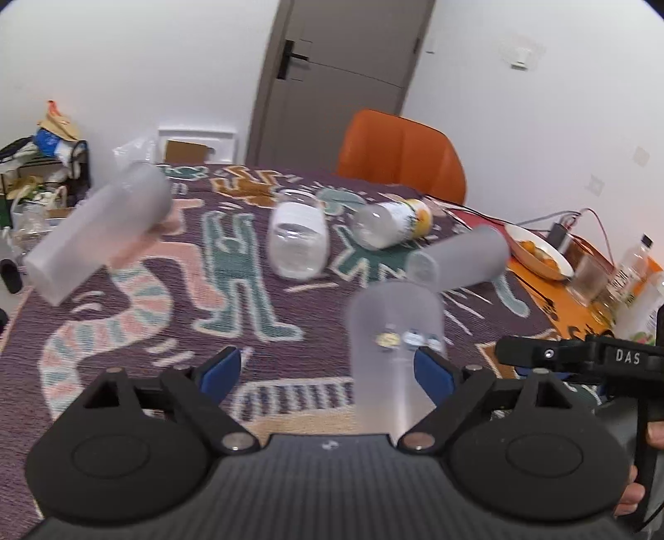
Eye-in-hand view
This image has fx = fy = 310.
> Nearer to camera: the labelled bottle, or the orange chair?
labelled bottle
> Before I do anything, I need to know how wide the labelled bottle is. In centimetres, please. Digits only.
6.1
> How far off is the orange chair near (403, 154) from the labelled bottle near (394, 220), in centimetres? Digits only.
64.5
